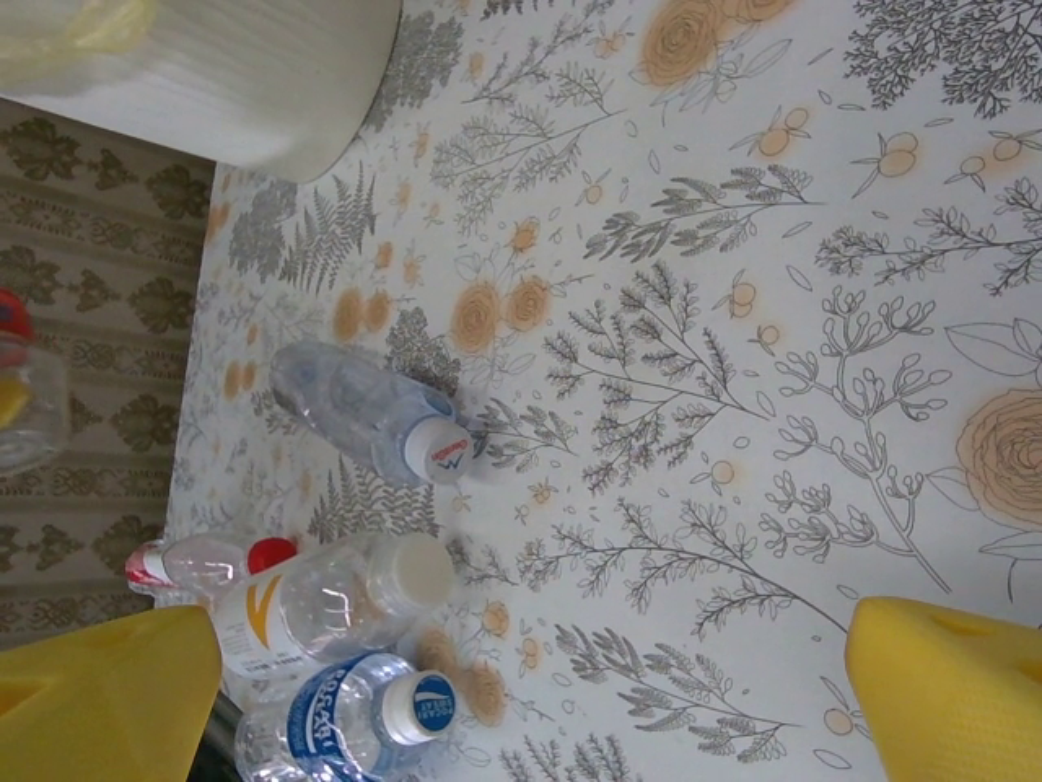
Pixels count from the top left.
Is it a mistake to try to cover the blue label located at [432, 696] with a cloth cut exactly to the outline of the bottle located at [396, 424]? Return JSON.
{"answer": "no"}
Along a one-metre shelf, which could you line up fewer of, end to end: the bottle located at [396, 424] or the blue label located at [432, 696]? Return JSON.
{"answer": "the bottle"}
